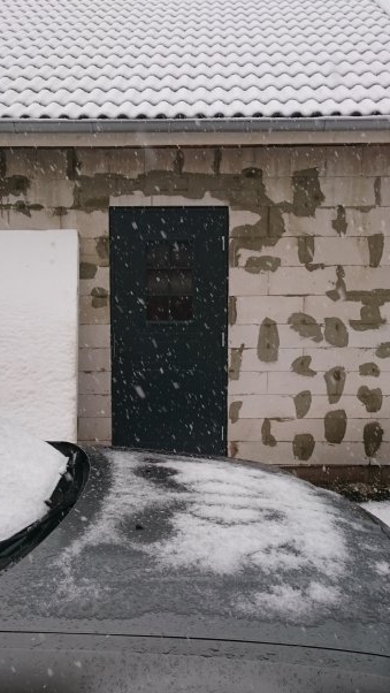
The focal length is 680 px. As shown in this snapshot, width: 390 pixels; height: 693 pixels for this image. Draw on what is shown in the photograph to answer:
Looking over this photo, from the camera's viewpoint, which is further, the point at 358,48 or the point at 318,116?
the point at 358,48

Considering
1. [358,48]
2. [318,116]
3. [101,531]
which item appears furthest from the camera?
[358,48]

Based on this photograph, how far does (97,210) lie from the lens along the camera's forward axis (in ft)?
18.8

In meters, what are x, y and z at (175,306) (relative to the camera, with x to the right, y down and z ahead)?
(-0.17, -0.34, 5.86)

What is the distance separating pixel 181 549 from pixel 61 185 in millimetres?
4379

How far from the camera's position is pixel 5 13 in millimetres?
8154

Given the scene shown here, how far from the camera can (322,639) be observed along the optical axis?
1598mm

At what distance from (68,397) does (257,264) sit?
191 cm

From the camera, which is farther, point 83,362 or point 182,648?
point 83,362

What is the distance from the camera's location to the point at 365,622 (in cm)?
168

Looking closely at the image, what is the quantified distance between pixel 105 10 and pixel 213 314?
4539mm

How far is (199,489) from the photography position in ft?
7.89

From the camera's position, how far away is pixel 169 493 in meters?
2.34

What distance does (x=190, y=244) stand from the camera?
228 inches

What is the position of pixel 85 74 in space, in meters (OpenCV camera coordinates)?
(-1.00, -2.49, 6.29)

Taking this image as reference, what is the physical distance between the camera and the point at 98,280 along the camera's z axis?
5.76m

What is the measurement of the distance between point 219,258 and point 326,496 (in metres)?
3.46

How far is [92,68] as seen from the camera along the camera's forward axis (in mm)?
6415

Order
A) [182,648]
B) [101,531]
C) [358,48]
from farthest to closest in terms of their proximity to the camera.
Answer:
[358,48], [101,531], [182,648]

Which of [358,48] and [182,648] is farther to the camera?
[358,48]

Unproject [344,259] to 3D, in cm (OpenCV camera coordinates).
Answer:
(125, -73, 572)

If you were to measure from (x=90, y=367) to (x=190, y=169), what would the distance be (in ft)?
6.07

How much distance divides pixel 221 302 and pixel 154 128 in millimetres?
1497
